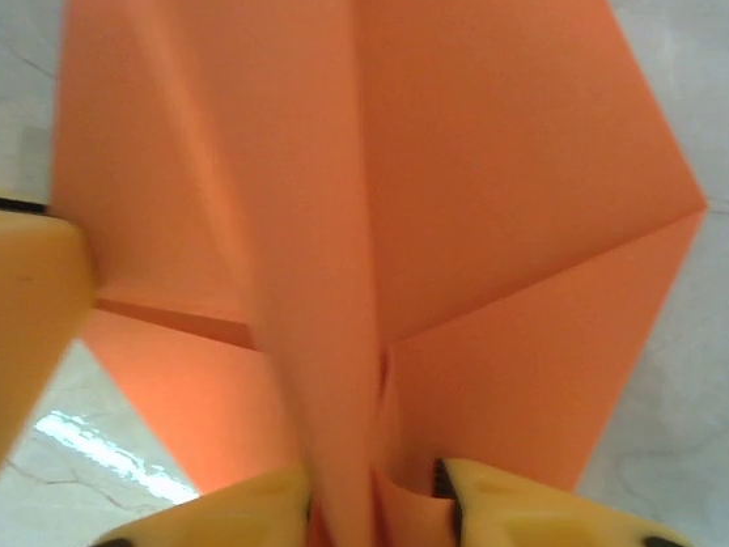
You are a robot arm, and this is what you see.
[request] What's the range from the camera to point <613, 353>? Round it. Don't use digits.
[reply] three inches
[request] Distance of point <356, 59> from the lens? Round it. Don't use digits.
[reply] three inches
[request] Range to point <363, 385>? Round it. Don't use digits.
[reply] three inches
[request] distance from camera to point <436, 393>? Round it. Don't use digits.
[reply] three inches
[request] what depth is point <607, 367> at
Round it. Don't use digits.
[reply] three inches
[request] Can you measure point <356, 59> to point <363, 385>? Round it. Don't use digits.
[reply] two inches
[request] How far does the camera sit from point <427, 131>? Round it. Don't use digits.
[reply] three inches
